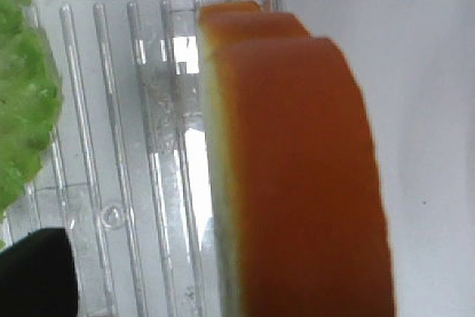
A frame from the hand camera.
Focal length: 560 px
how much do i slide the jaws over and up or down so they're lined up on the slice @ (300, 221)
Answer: Go 0.1 centimeters to the left and 3.6 centimeters up.
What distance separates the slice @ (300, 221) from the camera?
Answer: I'd say 6.9 centimeters.
